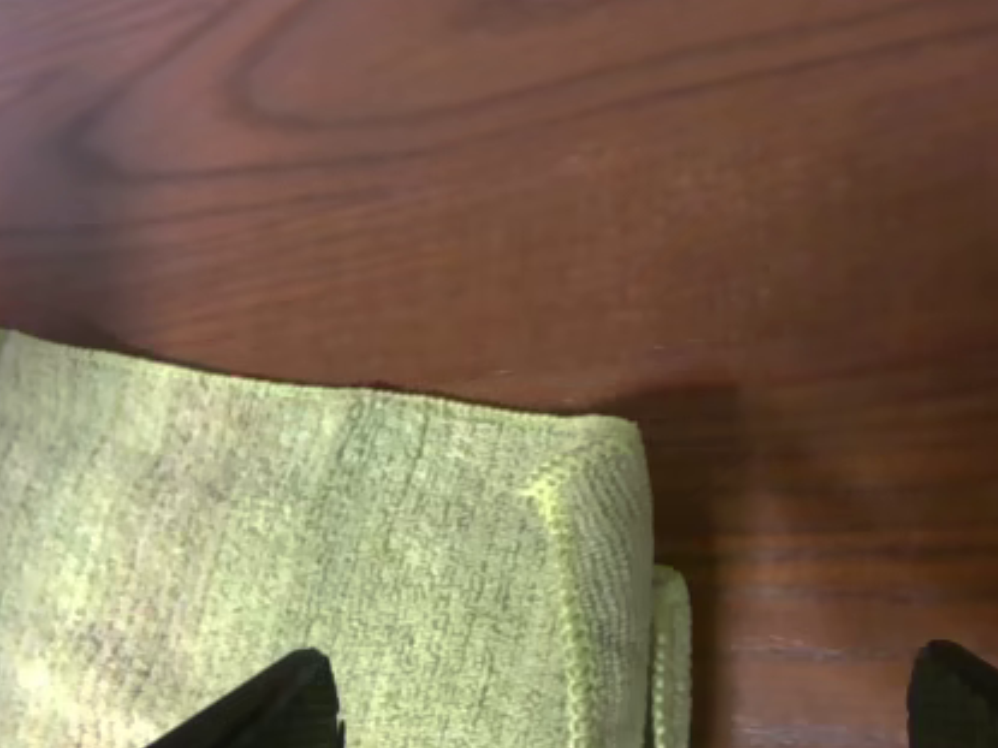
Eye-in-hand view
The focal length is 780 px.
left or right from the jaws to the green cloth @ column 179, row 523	Left
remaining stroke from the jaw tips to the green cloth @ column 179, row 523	12.4 cm
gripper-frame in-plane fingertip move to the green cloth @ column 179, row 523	12.8 cm to the left; 5.1 cm down
